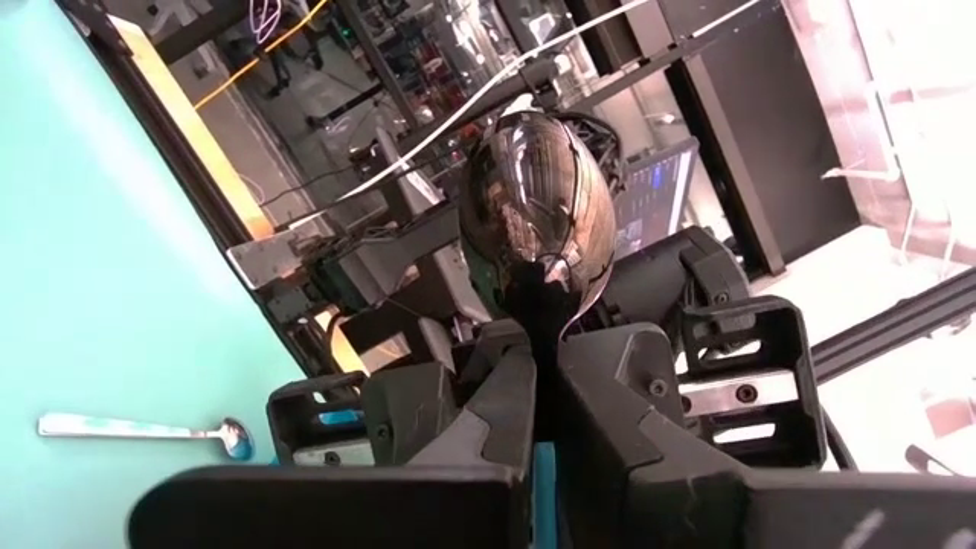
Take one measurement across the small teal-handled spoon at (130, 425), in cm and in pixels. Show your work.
True span ≈ 15.8 cm
Endpoints: (44, 415), (251, 441)
Span in the image = √((251 - 44)² + (441 - 415)²) = 209 px
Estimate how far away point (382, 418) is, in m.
0.165
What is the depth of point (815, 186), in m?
3.412
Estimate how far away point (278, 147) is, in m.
3.235
